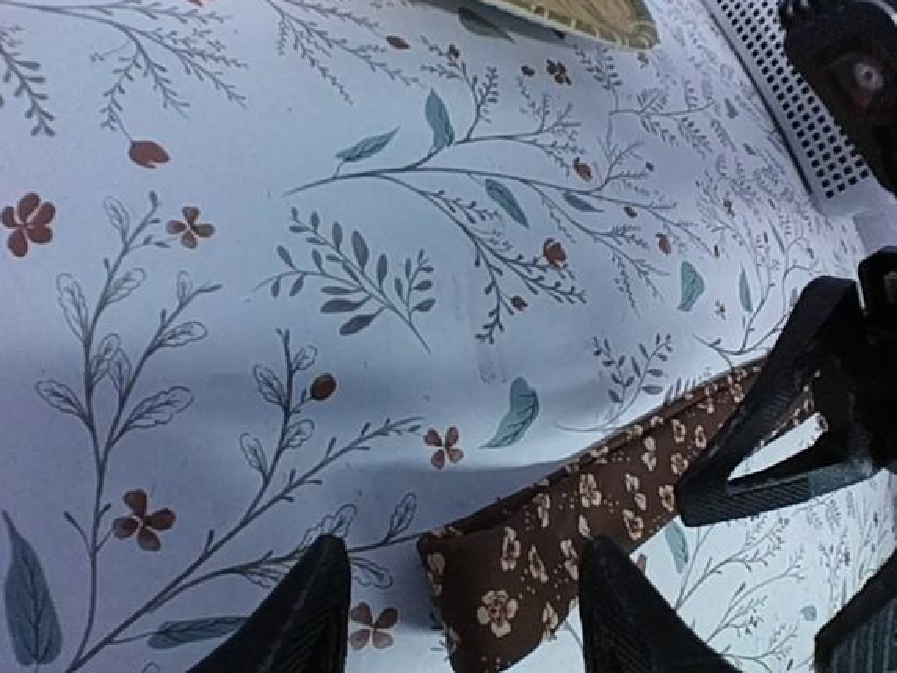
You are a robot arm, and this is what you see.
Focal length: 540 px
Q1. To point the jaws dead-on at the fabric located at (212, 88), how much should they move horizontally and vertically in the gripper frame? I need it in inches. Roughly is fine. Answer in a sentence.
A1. It's 3in to the left and 3in up in the gripper's frame.

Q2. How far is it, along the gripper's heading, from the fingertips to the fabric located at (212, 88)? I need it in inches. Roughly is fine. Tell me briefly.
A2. 4in forward.

